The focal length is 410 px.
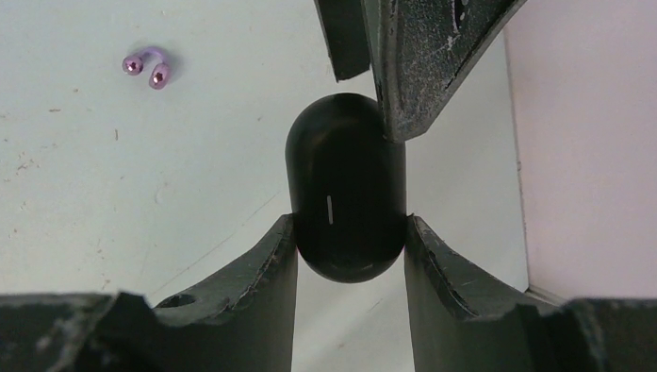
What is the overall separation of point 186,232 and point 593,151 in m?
0.51

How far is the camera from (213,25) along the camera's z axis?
305 millimetres

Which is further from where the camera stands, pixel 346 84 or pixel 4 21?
pixel 346 84

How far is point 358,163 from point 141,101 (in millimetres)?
225

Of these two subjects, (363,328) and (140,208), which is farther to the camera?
(363,328)

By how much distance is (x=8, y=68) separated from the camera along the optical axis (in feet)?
0.81

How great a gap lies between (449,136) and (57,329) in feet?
1.63

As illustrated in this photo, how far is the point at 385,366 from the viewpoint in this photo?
0.53 meters

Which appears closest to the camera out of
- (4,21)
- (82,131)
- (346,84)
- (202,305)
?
(202,305)

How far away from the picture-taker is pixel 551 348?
4.0 centimetres

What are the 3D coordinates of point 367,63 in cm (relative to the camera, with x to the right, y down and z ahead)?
(1.5, -4.8, 15.7)

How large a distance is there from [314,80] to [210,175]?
12.4 cm

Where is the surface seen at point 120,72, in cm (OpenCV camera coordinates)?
(-13.9, -7.7, 27.9)

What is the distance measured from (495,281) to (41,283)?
1.006 ft

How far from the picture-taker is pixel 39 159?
26.6 cm

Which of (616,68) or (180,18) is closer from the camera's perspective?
(180,18)

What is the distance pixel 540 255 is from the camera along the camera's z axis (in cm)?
69.1

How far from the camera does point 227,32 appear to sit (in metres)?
0.31

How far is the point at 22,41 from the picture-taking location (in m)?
0.25

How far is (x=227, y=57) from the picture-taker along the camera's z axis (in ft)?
1.04

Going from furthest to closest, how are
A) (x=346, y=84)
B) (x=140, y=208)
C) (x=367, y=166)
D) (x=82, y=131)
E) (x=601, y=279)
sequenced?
1. (x=601, y=279)
2. (x=346, y=84)
3. (x=140, y=208)
4. (x=82, y=131)
5. (x=367, y=166)

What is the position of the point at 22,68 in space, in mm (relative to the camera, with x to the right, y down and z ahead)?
(-182, -70, 250)

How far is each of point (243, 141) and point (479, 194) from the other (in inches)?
14.37
